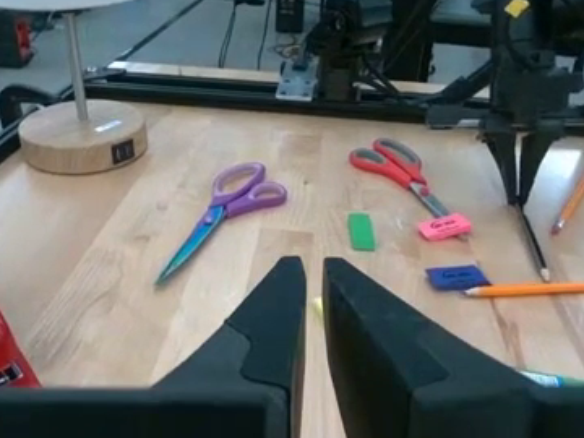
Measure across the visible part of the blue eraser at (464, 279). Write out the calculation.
True span ≈ 4.6 cm
Edge pixels: (429, 279), (485, 279)
Span in pixels = 485 - 429 = 56 px
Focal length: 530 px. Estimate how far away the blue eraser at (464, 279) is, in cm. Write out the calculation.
Distance = focal length · true span / span in pixels = 530 · 4.6 / 56 = 43.5 cm
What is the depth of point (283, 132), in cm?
66.7
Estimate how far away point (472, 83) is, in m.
0.695
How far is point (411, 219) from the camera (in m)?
0.500
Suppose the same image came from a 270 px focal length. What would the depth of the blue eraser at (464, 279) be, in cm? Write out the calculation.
Distance = focal length · true span / span in pixels = 270 · 4.6 / 56 = 22.2 cm
